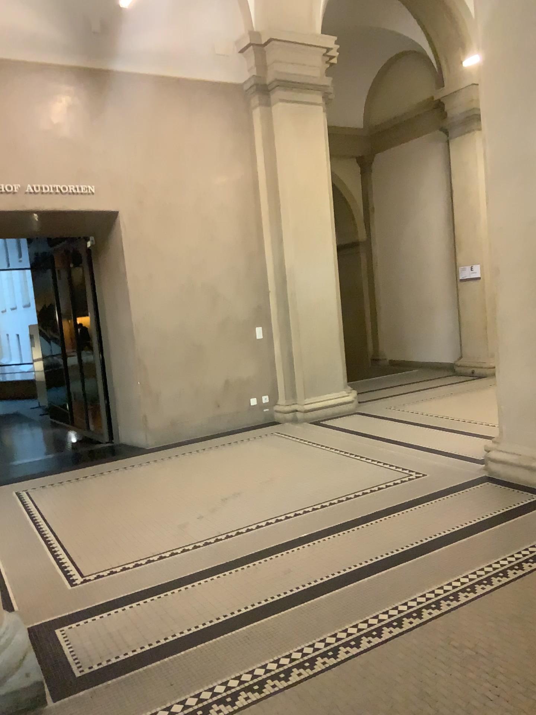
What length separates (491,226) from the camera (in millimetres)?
4637

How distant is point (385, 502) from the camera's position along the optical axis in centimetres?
430

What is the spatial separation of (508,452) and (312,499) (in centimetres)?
155

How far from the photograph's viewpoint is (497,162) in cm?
448

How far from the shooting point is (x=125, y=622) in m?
2.98

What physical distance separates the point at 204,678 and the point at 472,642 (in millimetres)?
1154

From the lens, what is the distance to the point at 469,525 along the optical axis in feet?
12.3

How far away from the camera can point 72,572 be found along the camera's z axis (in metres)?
3.60

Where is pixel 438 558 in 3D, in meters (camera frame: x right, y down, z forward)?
(0.97, 1.17, 3.35)

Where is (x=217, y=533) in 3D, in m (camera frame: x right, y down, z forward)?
(-0.33, 1.25, 4.05)

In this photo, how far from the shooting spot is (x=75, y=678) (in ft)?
8.30

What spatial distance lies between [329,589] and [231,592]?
1.73ft

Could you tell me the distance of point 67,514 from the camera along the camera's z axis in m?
4.65

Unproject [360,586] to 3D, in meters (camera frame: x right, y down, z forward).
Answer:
(0.49, 1.24, 3.13)

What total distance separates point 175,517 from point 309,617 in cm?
180

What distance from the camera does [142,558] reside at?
3.75 metres
